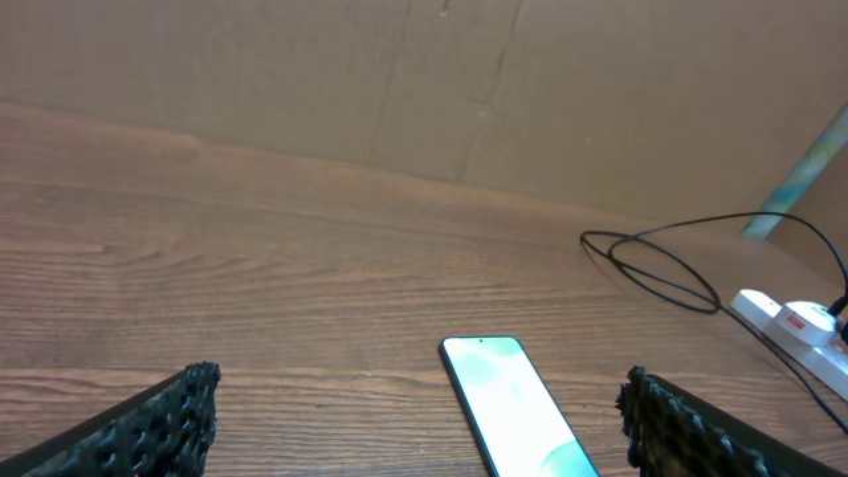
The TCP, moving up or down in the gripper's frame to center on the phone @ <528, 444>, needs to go 18.0 centimetres down.
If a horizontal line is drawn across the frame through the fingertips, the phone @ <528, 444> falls below it.
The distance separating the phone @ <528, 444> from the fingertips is 23.2 centimetres.
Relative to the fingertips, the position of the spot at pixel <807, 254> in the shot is higher.
